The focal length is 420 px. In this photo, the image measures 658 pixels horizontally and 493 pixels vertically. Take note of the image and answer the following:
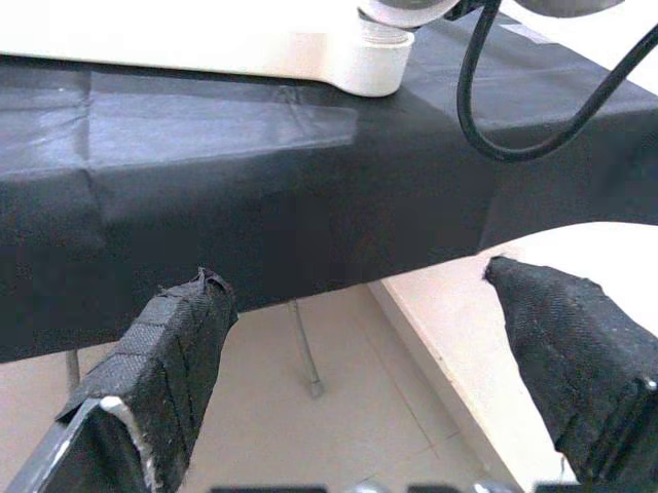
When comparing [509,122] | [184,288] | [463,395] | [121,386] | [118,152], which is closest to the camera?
[121,386]

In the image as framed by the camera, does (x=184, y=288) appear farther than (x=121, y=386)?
Yes

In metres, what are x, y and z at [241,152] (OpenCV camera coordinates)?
(-0.050, -0.051, 0.227)

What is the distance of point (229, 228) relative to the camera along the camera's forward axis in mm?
240

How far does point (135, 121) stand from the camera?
232mm

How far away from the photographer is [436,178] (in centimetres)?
28.3

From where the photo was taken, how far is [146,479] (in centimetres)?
6.6

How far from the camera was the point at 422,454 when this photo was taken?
33.32 inches

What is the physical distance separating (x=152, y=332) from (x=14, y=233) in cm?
17.3

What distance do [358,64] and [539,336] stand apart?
0.768 ft

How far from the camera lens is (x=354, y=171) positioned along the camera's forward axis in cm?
25.4

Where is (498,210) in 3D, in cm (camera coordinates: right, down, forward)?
(13.0, -2.8, 32.6)

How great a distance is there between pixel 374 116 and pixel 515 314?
20.6cm

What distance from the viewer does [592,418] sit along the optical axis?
68 millimetres

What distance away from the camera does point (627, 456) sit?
0.209ft

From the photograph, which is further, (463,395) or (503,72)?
(463,395)

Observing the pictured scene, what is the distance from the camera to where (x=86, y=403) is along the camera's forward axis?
6.0 centimetres

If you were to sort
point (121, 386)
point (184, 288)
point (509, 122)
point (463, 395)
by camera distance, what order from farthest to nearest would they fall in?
point (463, 395), point (509, 122), point (184, 288), point (121, 386)

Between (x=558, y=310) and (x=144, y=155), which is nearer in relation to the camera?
(x=558, y=310)

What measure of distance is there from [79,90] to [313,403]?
2.557 feet

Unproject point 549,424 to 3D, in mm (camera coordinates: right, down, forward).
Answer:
(43, 35, 81)

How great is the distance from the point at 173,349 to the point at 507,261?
8.1cm
